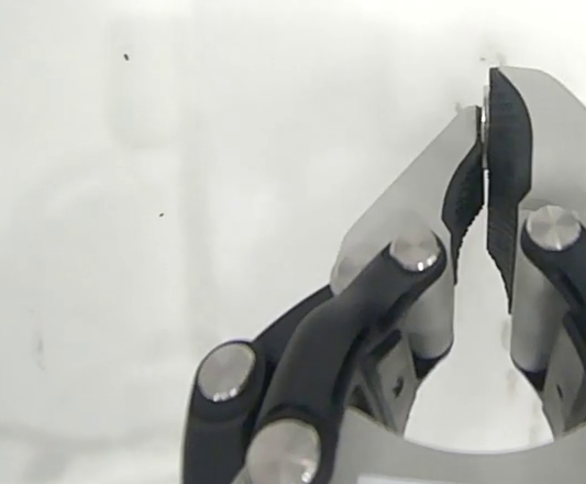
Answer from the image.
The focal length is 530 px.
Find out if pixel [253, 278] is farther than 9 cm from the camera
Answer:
Yes
